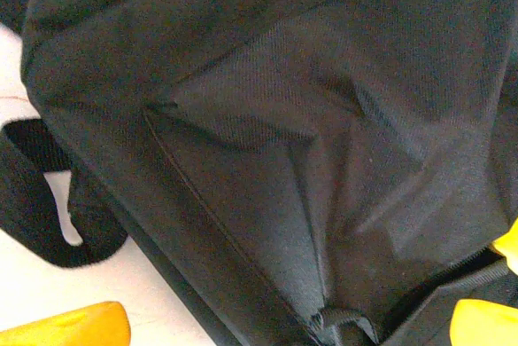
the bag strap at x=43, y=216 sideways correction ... 0.104 metres left.
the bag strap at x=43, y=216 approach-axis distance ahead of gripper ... 0.057 metres.
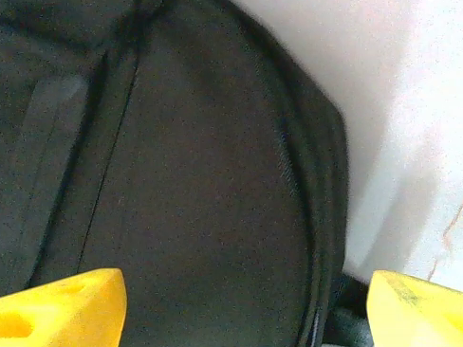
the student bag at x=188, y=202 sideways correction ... 0.035 metres left.
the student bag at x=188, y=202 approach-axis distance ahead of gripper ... 0.121 metres.
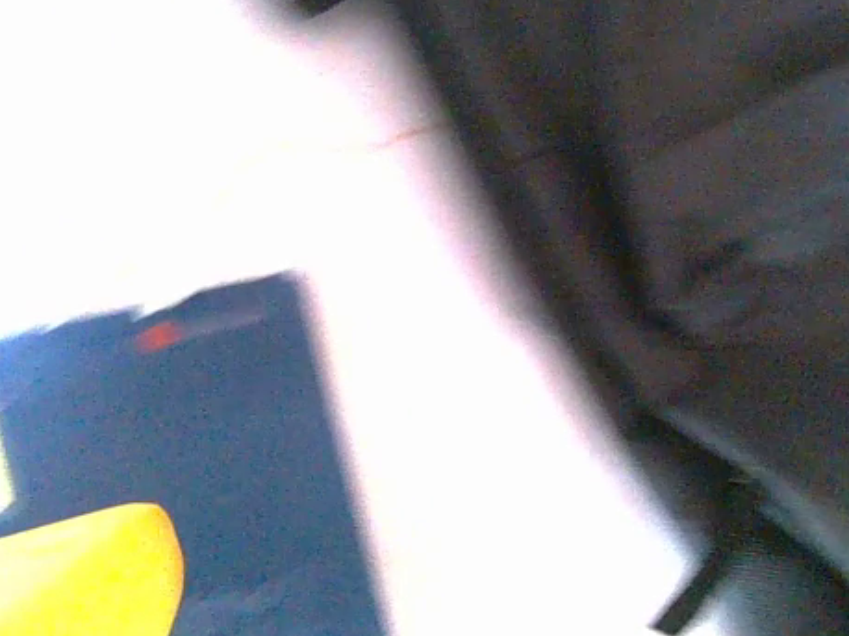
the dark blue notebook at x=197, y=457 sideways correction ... 0.088 metres left.
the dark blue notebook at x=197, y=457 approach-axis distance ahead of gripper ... 0.077 metres.
